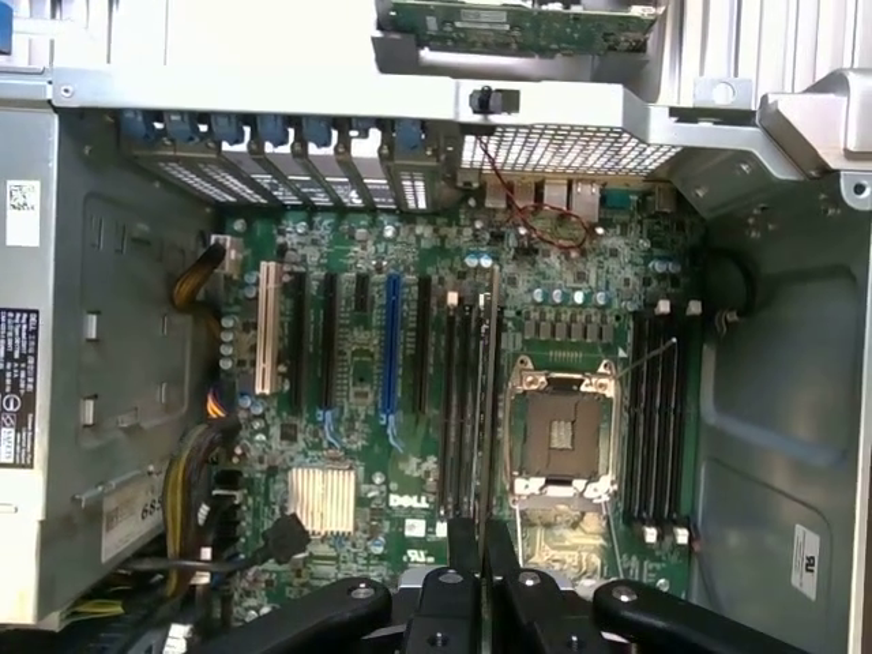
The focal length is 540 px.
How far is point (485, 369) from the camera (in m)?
0.358
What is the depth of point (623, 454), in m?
0.360
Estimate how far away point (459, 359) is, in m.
0.358
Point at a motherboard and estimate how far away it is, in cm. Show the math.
Pixel: (428, 368)
Edges: (238, 412), (696, 386)
Span in pixels = √((696 − 238)² + (412 − 386)²) = 459 px
Actual span ≈ 30.5 cm
Distance from the camera = focal length × actual span ÷ span in pixels = 540 × 30.5 ÷ 459 = 35.9 cm
